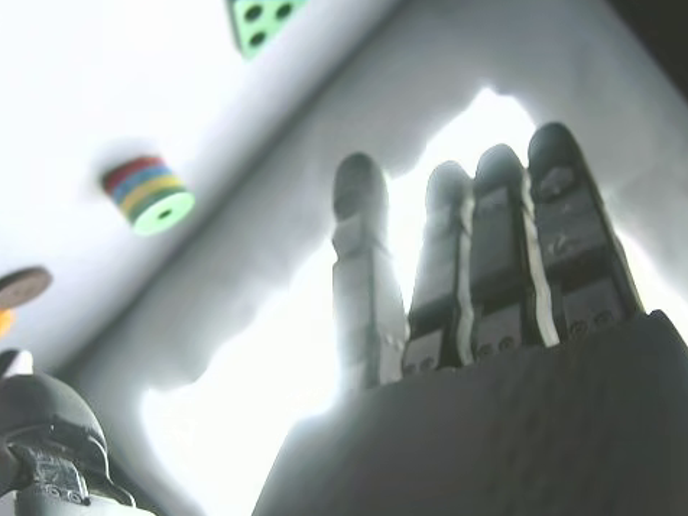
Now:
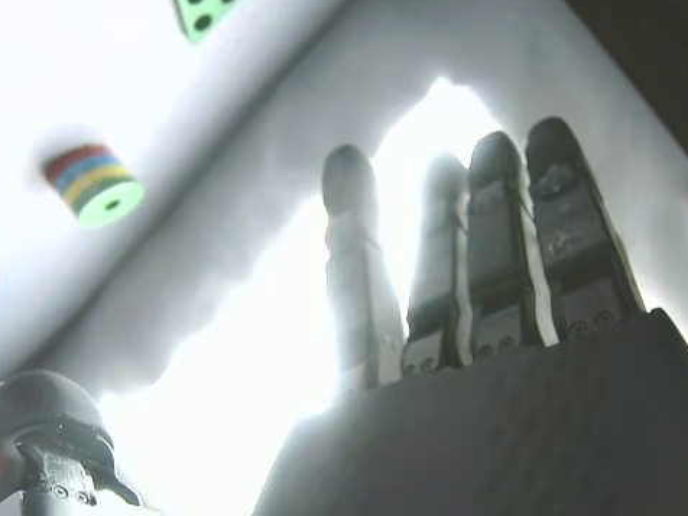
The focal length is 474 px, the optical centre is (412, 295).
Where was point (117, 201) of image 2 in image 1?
[169, 210]
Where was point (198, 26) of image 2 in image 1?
[253, 43]
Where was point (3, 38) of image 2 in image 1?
[73, 59]
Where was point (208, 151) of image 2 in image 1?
[253, 158]
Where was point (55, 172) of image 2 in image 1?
[112, 183]
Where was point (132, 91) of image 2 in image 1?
[187, 105]
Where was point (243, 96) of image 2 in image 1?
[288, 105]
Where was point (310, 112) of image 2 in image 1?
[352, 121]
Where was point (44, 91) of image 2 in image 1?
[107, 108]
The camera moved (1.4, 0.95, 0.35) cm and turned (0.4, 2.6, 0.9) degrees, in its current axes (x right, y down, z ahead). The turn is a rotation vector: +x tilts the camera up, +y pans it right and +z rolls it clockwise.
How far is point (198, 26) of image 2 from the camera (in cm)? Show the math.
Same point in image 1: (253, 43)
Lens distortion: small
With the camera's turn undone = (253, 43) rotated by (-0.4, -2.6, -0.9) degrees = (225, 46)
Disparity in x = 225 - 198 = 27 px
Pixels from centre = 225 - 412 = -187 px
Depth = (focal length * move right - pixels from centre * move ahead) / disparity = (474 * 1.4 - (-187) * 0.35) / 27 = (663.6 - (-65.45)) / 27 = 729.05 / 27 = 27.0 cm
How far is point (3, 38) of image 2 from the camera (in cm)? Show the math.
Same point in image 1: (73, 59)
Lens distortion: too large to triangulate
Estimated depth ~ 20.0 cm
